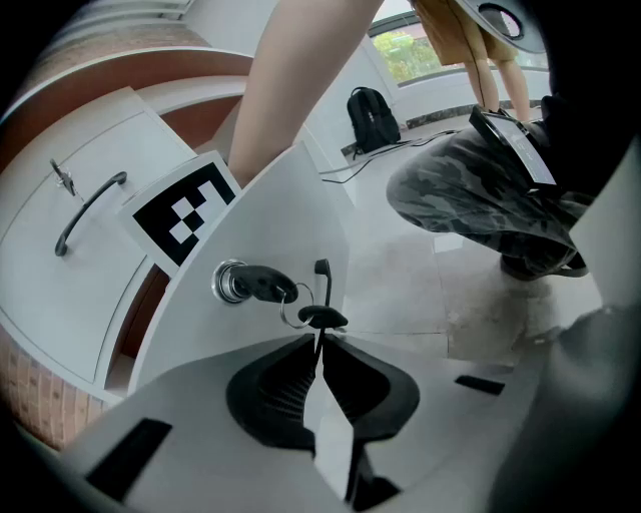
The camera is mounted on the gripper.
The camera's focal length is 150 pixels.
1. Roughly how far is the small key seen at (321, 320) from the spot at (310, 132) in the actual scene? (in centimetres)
71.2
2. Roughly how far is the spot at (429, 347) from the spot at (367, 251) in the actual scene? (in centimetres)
38.7
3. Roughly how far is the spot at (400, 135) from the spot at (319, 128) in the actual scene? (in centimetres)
84.5
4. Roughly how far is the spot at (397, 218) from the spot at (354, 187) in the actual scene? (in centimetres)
40.7
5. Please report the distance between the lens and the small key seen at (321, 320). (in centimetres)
10.4
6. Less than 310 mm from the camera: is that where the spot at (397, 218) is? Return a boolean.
false
